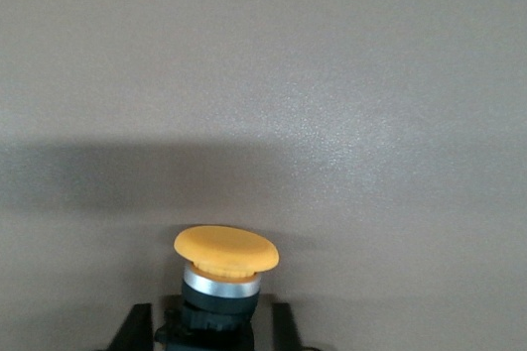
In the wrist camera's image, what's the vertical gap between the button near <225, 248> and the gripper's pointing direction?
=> up by 38 mm
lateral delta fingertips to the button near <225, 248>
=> right by 7 mm
